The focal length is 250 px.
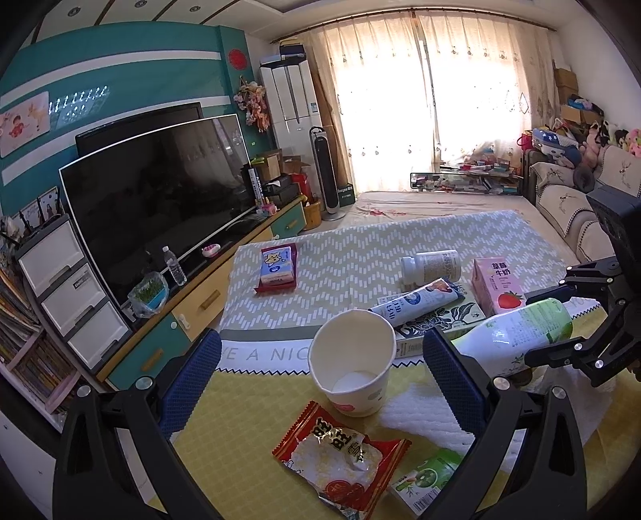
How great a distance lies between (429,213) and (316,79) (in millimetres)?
1973

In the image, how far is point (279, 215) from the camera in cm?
190.0

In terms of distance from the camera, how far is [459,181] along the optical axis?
2.114 metres

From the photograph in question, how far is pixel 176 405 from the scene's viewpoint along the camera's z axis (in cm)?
6.2

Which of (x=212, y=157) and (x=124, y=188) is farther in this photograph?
(x=212, y=157)

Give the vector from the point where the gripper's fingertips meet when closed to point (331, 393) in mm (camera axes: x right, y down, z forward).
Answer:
(9, 51, 16)

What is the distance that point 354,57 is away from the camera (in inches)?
79.06

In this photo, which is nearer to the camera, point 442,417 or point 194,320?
point 442,417

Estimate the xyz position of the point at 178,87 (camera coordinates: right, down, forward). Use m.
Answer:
(-1.115, -1.411, 1.352)

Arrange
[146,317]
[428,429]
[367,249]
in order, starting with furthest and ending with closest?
[146,317] → [367,249] → [428,429]

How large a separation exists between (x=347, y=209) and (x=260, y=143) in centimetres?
116.0

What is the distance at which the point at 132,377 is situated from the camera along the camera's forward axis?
0.830m

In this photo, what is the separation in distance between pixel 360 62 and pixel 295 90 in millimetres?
834

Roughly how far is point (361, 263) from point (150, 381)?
0.380m

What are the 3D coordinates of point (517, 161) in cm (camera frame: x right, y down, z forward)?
(218.2, -112.0, 187.1)

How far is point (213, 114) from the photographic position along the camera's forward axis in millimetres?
1763

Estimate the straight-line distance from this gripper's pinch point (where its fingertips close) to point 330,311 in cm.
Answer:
20.2

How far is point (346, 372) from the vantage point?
23.1 centimetres

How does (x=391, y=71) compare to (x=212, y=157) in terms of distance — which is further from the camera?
(x=391, y=71)

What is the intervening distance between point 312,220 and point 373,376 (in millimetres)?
2206

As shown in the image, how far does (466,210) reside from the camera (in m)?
1.727

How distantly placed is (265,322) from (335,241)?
0.678 ft

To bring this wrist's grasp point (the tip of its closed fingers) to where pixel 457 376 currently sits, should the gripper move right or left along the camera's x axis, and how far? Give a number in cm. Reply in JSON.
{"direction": "right", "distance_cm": 5.0}

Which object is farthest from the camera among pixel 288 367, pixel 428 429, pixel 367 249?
pixel 367 249

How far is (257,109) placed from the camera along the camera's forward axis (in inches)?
77.53

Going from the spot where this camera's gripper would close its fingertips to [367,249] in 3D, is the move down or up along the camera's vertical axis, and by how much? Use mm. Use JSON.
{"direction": "up", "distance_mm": 61}

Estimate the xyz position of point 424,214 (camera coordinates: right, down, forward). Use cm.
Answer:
(83.2, -38.7, 179.3)
